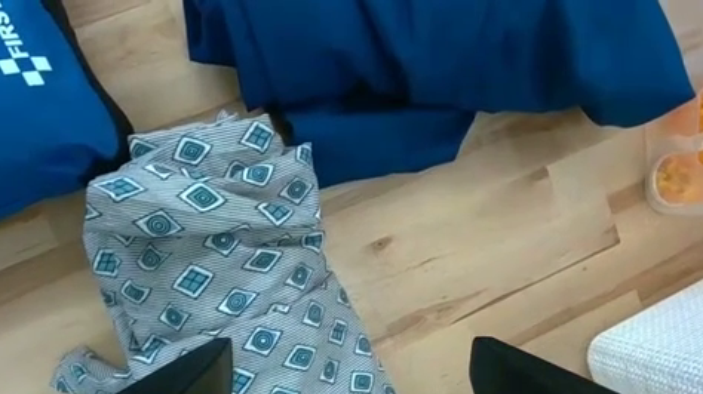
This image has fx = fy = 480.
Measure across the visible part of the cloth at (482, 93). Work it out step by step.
Physical span ≈ 31.4 cm
Endpoints: (242, 93), (693, 93)
Span in the image = 693 − 242 = 451 px
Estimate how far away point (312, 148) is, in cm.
32.3
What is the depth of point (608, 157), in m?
0.406
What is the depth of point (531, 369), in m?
0.087
